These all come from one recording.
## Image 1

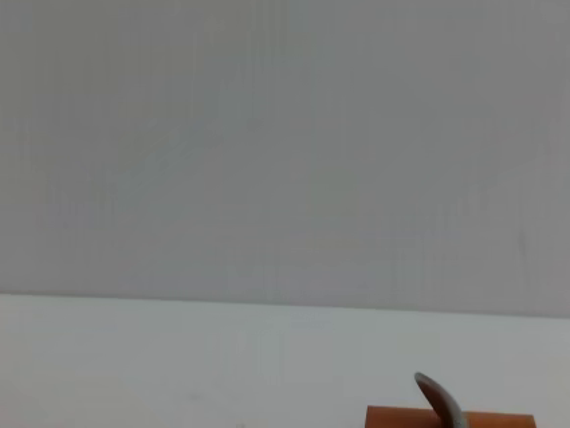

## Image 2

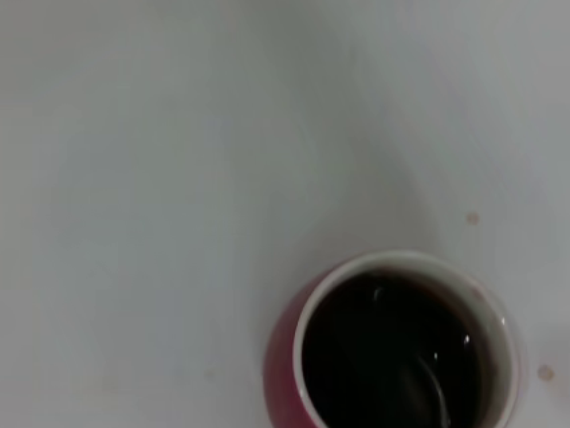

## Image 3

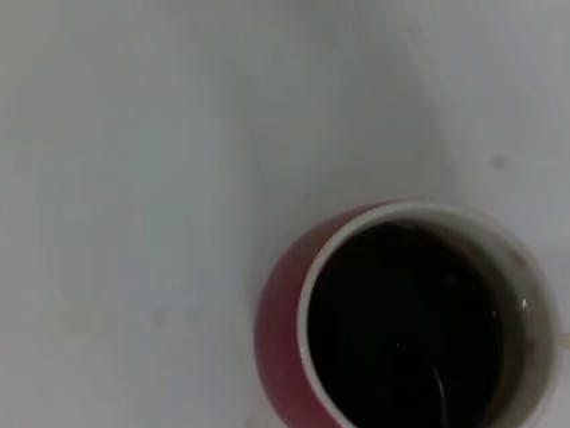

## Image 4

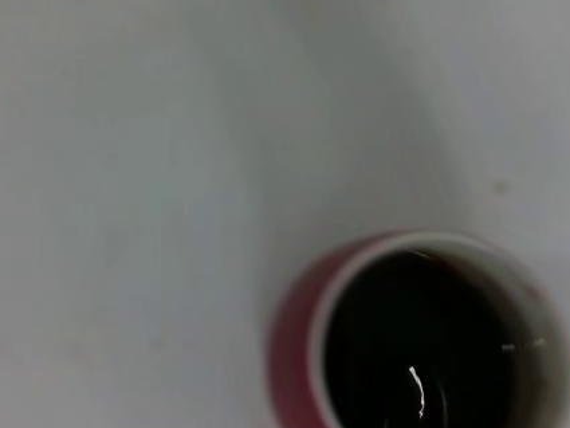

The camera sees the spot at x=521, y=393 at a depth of 0.262 meters.
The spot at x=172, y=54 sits 0.331 meters from the camera.
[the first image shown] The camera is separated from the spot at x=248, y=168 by 0.450 meters.
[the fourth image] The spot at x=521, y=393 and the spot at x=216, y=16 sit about 0.189 meters from each other.
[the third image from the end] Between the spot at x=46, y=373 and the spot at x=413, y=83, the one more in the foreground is the spot at x=46, y=373.
